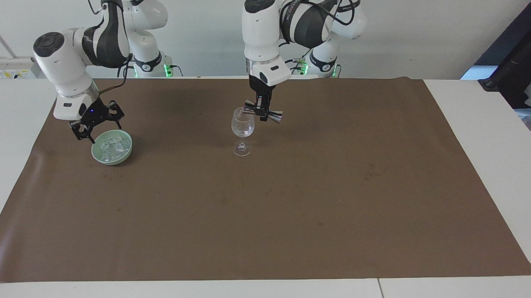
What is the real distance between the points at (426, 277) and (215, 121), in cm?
83.2
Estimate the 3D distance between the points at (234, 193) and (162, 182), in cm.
24.3
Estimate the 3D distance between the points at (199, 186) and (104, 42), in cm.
51.4
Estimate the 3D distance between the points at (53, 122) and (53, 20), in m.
0.915
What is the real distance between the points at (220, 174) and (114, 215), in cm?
35.9
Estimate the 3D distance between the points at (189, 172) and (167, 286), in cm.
34.9
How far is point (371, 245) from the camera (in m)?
0.842
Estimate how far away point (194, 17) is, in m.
1.678
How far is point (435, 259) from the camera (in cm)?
82.5
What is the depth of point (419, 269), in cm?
80.9
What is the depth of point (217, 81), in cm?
124.1
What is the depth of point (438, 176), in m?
0.987
